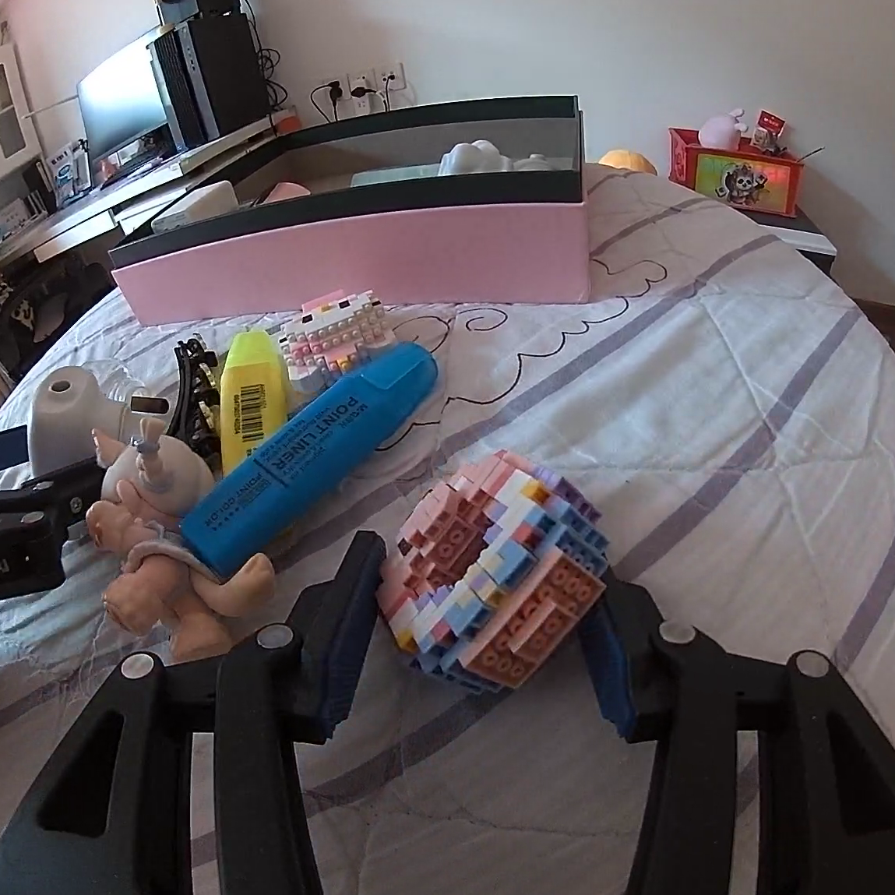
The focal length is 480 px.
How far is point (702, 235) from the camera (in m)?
0.226
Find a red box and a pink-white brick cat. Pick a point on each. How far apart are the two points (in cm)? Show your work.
Red box: at (742, 177), depth ≈ 91.0 cm
Pink-white brick cat: at (337, 341), depth ≈ 16.7 cm
Difference across the image ≈ 90.4 cm
Depth difference = 91.0 − 16.7 = 74.3 cm
Straight-line distance = √(difference across the image² + depth difference²) = √(90.4² + 74.3²) = 117.0 cm
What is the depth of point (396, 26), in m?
0.949
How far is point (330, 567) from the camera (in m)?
0.124
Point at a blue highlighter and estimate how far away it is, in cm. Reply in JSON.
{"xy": [314, 454], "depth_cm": 13.1}
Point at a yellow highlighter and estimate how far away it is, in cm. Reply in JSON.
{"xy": [253, 399], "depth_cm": 16.1}
